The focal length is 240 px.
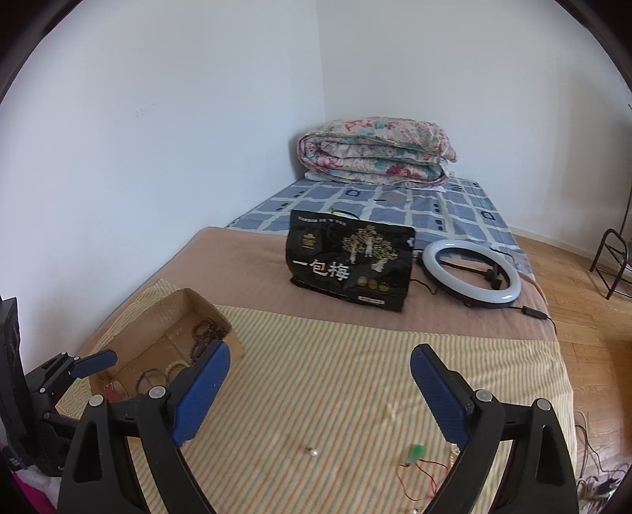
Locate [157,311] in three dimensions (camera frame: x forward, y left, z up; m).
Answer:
(0.377, 0.298, -0.069)

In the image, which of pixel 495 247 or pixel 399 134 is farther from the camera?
pixel 399 134

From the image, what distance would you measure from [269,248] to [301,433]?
464 millimetres

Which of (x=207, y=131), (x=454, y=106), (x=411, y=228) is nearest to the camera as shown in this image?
(x=411, y=228)

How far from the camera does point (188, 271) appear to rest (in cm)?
56.0

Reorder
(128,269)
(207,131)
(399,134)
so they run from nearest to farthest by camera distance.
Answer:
1. (128,269)
2. (207,131)
3. (399,134)

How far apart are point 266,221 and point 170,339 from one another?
524mm

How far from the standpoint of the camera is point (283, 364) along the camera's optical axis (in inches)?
13.67

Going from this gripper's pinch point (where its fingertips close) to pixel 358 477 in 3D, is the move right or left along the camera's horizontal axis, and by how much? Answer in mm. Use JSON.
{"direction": "right", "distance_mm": 46}

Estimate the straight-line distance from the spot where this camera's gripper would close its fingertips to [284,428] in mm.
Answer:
215

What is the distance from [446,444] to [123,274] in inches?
29.49

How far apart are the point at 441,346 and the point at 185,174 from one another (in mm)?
773

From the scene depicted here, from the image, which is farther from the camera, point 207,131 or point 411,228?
point 207,131

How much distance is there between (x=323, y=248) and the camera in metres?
0.443

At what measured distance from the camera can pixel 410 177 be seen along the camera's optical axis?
1.025m

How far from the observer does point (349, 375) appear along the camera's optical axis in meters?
0.325

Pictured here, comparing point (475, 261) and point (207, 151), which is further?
point (207, 151)

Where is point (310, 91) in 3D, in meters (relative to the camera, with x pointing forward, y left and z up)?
(1.123, 0.043, 1.072)

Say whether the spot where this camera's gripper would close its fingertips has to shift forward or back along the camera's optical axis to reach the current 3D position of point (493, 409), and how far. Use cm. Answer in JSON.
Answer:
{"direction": "back", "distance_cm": 7.3}

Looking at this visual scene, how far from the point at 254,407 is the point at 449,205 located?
972mm

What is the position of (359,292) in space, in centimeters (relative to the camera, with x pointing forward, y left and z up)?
(42.8, -7.4, -3.2)

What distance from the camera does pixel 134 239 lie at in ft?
1.636

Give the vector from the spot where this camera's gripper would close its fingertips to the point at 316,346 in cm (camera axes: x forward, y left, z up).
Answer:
(24.0, 0.4, -7.7)

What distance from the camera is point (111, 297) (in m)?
0.451

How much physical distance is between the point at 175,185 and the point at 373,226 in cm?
57.3

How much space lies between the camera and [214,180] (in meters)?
0.724

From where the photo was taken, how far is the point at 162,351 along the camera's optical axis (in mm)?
357
